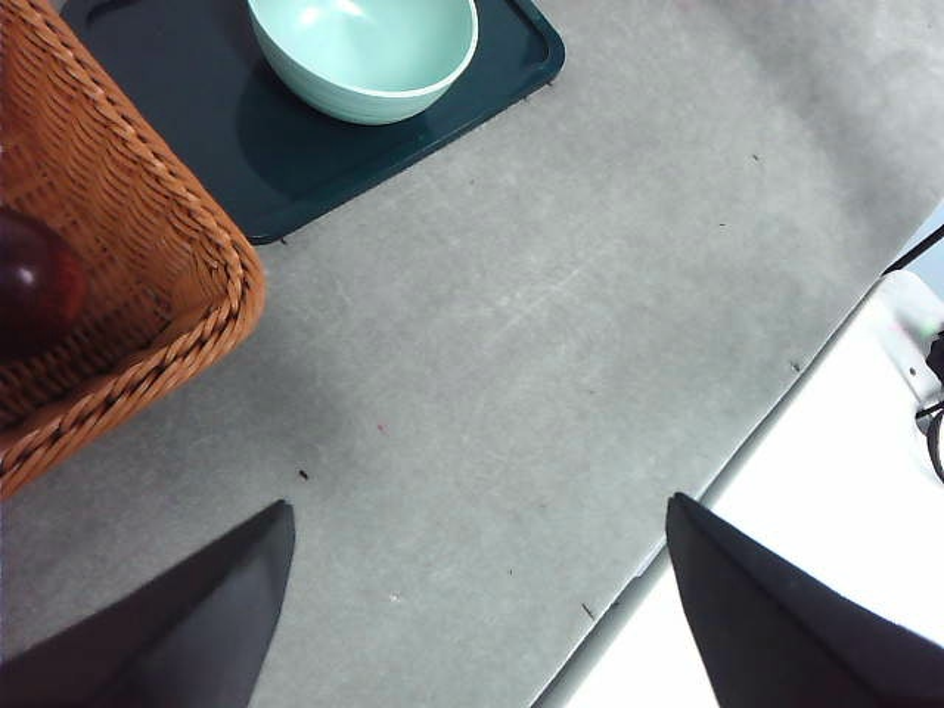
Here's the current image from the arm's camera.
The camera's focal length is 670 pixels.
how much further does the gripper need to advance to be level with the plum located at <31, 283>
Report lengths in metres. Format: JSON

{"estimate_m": 0.135}

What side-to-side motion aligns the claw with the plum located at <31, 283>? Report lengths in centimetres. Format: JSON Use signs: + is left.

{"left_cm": 16.7}

